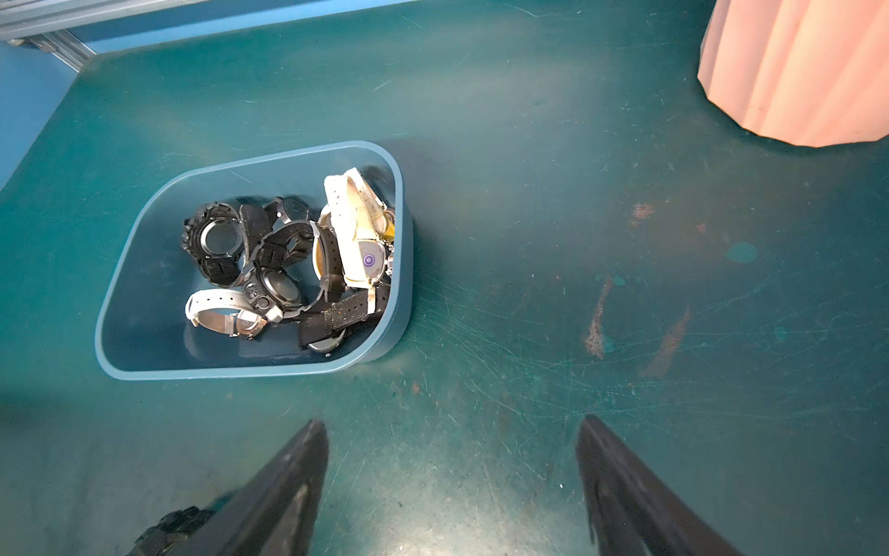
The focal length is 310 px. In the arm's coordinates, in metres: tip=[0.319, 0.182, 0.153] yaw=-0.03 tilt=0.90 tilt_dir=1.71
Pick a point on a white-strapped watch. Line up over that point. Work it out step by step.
White-strapped watch: at (242, 325)
Where the gripper would land: (484, 431)
Offset right in the picture ≈ -0.199 m
Offset up in the picture ≈ 0.072 m
Picture right, in the arm's axes = (cos(yaw), sin(yaw)) = (cos(-0.03), sin(-0.03)) = (1.000, -0.030)
Picture up, in the arm's axes = (-sin(yaw), cos(yaw)) = (0.030, 1.000)
Move = offset right · picture right + offset up · picture up = -0.199 · (1.000, -0.030) + 0.072 · (0.030, 1.000) = (-0.197, 0.078) m
Goal = tip + move = (0.319, 0.182) + (-0.197, 0.078) = (0.122, 0.260) m
Length of the move = √((-0.197)² + 0.078²) = 0.212 m
Lined up before the move (within 0.02 m)? 0.212 ≥ 0.02, so no
